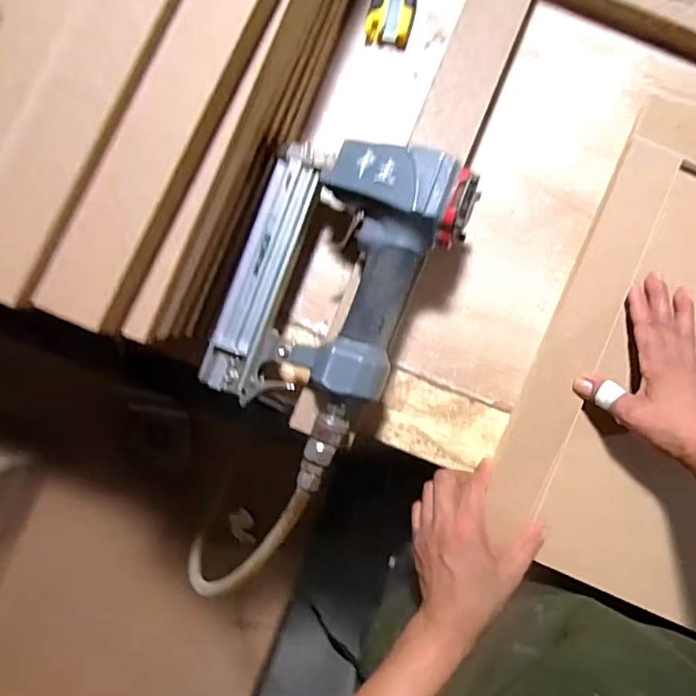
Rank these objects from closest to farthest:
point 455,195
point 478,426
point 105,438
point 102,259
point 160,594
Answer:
1. point 102,259
2. point 455,195
3. point 478,426
4. point 105,438
5. point 160,594

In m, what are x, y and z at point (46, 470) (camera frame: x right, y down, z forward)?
(-0.613, 0.253, 1.199)

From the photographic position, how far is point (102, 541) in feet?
4.520

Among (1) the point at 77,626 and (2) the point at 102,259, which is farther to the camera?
(1) the point at 77,626

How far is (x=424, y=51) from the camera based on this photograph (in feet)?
1.613

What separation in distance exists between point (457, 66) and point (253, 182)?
20.2cm

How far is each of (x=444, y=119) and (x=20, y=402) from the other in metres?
1.261

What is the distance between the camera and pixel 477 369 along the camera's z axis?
1.550 feet

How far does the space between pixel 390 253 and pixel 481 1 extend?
25.3 centimetres

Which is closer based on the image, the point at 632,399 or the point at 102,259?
the point at 102,259

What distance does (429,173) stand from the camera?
0.384 meters

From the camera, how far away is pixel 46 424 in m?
1.383

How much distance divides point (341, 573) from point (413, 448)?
89.0cm

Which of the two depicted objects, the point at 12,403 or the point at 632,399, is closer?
the point at 632,399

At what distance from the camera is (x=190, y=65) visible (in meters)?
0.347

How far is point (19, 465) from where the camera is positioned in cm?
112.5

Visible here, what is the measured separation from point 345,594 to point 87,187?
1124mm

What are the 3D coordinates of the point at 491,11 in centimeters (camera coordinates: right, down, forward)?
(12.7, -29.6, 45.4)

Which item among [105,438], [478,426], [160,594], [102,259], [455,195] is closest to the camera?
[102,259]

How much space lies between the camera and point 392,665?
0.392 meters

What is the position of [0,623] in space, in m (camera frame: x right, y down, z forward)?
(-0.716, 0.577, 1.230)

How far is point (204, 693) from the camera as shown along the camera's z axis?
62.37 inches

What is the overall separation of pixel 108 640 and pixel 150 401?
2.128 ft
